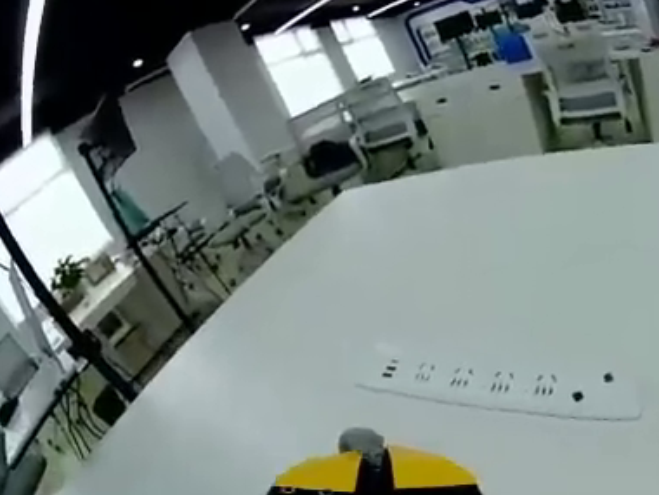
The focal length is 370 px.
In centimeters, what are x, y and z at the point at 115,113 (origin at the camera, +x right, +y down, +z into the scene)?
(-102.4, -65.5, 145.6)

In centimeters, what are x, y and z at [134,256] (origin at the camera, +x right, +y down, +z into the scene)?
(-141.3, 3.0, 239.7)

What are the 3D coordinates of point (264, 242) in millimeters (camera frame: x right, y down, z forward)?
(-664, -60, 3730)

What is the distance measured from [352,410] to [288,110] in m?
5.354

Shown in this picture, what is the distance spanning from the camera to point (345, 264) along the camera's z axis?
66.1 cm

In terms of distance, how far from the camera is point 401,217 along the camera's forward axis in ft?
2.393

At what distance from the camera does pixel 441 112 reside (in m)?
2.409

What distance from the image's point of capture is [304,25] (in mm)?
5619

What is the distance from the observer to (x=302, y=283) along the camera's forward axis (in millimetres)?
679

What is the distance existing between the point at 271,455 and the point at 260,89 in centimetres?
471.0

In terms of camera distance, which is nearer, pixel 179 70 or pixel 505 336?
pixel 505 336

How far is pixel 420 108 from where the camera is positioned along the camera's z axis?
2.511 metres

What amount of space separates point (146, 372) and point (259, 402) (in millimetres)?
2741

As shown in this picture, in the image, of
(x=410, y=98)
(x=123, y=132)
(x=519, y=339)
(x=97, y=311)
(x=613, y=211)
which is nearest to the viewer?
(x=519, y=339)

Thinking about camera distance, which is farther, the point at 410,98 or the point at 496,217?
the point at 410,98

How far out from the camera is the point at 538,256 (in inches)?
16.64

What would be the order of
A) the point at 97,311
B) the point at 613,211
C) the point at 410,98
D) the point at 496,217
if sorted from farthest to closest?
1. the point at 410,98
2. the point at 97,311
3. the point at 496,217
4. the point at 613,211

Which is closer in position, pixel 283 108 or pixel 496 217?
pixel 496 217

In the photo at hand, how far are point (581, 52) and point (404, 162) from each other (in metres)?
1.938

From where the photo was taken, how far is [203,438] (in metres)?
0.424

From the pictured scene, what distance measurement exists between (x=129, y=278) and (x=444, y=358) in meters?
2.042

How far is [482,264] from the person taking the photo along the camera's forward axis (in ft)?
1.540

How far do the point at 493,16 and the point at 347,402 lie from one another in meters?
6.083
